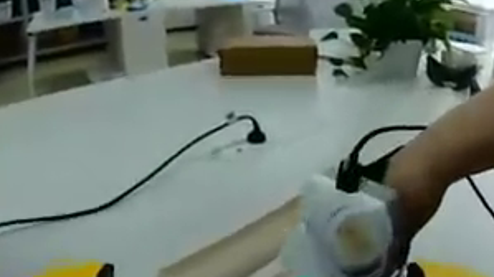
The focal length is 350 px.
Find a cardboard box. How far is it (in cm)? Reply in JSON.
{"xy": [253, 55], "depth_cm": 104.1}
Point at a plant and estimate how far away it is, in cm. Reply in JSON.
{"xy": [403, 9], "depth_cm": 101.0}
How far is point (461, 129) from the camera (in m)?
0.210
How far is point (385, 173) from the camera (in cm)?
24.5
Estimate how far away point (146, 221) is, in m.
0.451
